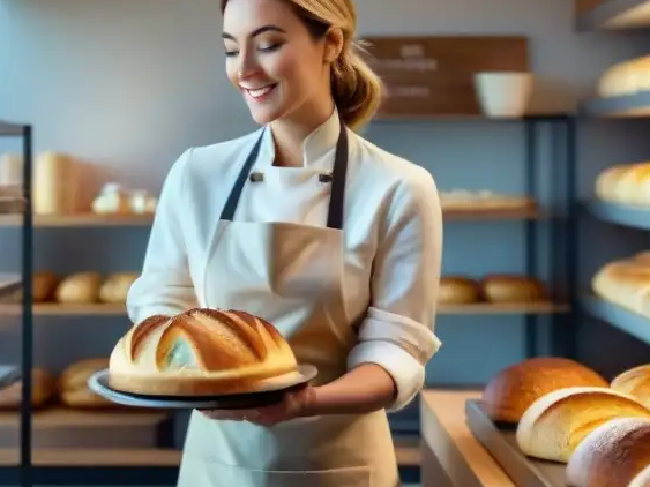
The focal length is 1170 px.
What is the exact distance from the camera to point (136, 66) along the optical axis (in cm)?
488

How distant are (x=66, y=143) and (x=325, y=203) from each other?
3.34 m

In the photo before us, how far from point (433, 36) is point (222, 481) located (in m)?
3.43

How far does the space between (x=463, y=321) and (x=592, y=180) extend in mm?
800

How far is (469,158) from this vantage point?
195 inches

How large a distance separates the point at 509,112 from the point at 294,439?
303 centimetres

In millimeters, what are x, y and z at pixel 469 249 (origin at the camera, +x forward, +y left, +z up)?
(4971, -603, -26)

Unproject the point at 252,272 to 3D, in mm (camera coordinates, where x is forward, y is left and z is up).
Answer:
(1707, 106, -43)

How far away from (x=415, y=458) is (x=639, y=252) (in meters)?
1.35

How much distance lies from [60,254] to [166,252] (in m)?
3.24

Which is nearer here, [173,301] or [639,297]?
[173,301]

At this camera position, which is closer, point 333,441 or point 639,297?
point 333,441

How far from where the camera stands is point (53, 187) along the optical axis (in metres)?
4.58

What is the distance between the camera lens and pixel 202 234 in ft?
5.79

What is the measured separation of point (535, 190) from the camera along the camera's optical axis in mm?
4947

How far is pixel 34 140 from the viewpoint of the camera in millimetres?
4861

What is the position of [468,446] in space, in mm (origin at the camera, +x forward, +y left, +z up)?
(1920, -230, -326)

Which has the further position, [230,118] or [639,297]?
[230,118]

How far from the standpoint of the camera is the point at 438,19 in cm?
490

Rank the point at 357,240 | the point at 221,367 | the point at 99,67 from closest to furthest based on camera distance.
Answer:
1. the point at 221,367
2. the point at 357,240
3. the point at 99,67

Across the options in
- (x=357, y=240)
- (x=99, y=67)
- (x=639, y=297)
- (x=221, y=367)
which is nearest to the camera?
(x=221, y=367)

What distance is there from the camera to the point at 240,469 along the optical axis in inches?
67.0

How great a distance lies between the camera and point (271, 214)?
5.74ft
